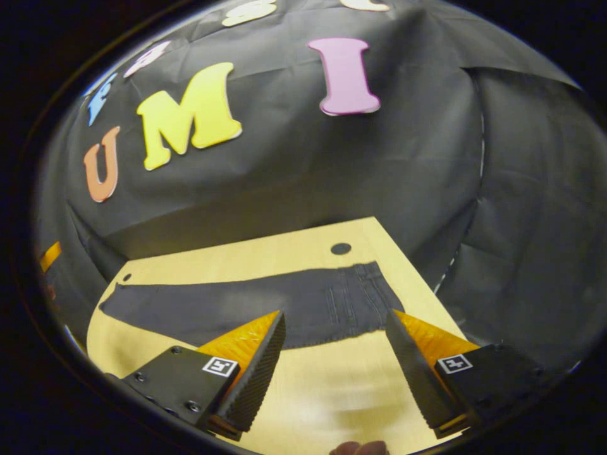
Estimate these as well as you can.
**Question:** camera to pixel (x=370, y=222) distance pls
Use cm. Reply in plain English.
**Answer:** In camera coordinates, pixel (x=370, y=222) has a depth of 59.6 cm.

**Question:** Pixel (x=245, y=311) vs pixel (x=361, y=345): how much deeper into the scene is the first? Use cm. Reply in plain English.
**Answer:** Pixel (x=245, y=311) sits deeper in the scene than pixel (x=361, y=345), by 10.4 cm.

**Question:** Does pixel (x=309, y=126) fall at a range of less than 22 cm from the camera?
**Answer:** No

